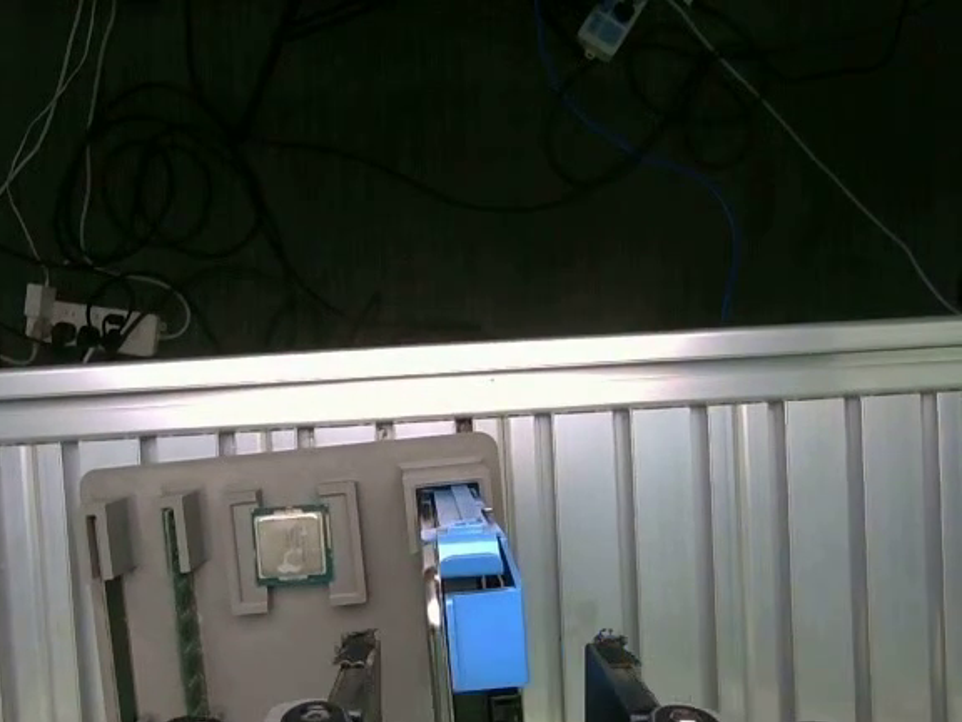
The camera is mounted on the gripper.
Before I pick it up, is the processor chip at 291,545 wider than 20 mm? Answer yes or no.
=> Yes.
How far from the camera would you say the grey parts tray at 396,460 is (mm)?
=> 324 mm.
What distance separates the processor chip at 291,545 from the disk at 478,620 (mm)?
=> 158 mm.
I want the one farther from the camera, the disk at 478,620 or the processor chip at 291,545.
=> The processor chip.
